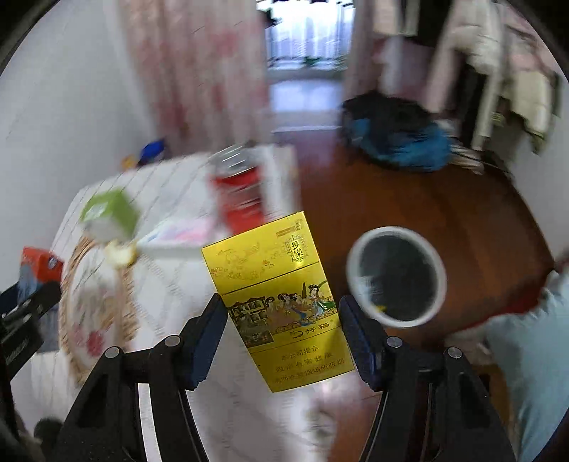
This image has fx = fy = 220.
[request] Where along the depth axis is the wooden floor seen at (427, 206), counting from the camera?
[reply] Depth: 89.9 centimeters.
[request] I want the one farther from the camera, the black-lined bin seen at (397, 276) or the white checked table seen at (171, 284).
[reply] The black-lined bin, I'd say.
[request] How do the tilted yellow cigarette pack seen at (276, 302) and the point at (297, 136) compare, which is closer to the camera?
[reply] It's the tilted yellow cigarette pack seen at (276, 302).
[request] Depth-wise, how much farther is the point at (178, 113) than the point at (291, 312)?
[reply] Depth difference is 72.1 centimeters.
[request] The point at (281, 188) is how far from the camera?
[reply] It's 36.4 centimeters away.
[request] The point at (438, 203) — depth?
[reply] 91.2 centimeters, roughly.
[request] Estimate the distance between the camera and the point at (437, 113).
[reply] I'd estimate 72.7 centimeters.
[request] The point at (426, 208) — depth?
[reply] About 89.1 centimeters from the camera.
